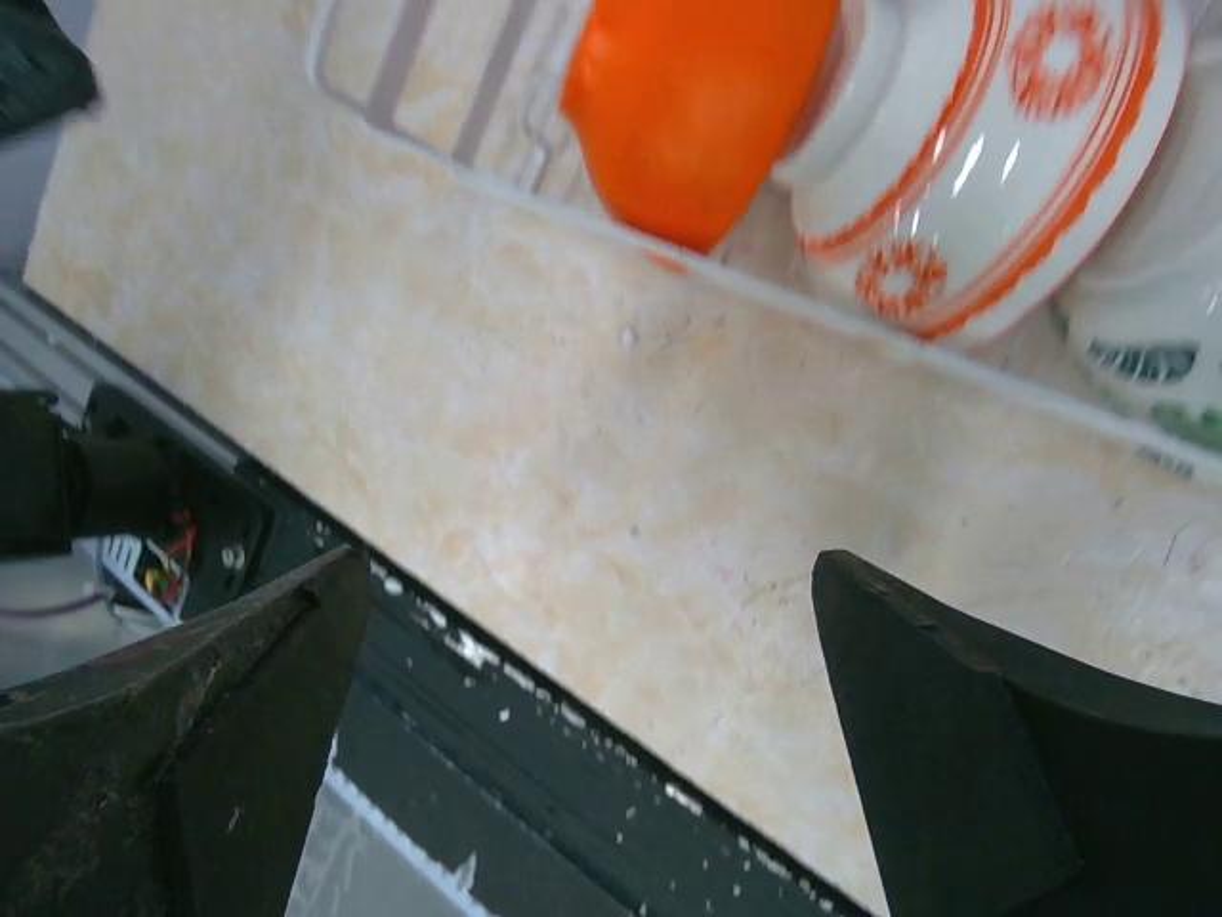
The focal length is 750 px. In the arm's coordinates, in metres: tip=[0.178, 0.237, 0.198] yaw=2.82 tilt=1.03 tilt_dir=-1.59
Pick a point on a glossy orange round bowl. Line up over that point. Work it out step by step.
Glossy orange round bowl: at (684, 90)
Spot straight below the gripper: (793, 546)
Gap right in the image ≈ 0.002 m
Gap up in the image ≈ 0.126 m
Image right, in the arm's axes = (cos(yaw), sin(yaw)) = (cos(2.82), sin(2.82)) = (-0.949, 0.316)
Image up, in the arm's axes = (-sin(yaw), cos(yaw)) = (-0.316, -0.949)
Move = gap right × image right + gap up × image up = 0.002 × (-0.949, 0.316) + 0.126 × (-0.316, -0.949) = (-0.042, -0.119) m
New position = tip + move = (0.178, 0.237) + (-0.042, -0.119) = (0.136, 0.118) m
Distance to move = √((-0.042)² + (-0.119)²) = 0.126 m
Lined up before moving (within 0.02 m)? 0.126 ≥ 0.02, so no
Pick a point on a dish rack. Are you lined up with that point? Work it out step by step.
Dish rack: at (482, 115)
Spot straight below the gripper: (793, 546)
Gap right in the image ≈ -0.155 m
Gap up in the image ≈ 0.221 m
Image right, in the arm's axes = (cos(yaw), sin(yaw)) = (cos(2.82), sin(2.82)) = (-0.949, 0.316)
Image up, in the arm's axes = (-sin(yaw), cos(yaw)) = (-0.316, -0.949)
Move = gap right × image right + gap up × image up = -0.155 × (-0.949, 0.316) + 0.221 × (-0.316, -0.949) = (0.077, -0.259) m
New position = tip + move = (0.178, 0.237) + (0.077, -0.259) = (0.255, -0.022) m
Distance to move = √(0.077² + (-0.259)²) = 0.270 m
Lined up (within 0.02 m)? 0.270 ≥ 0.02, so no
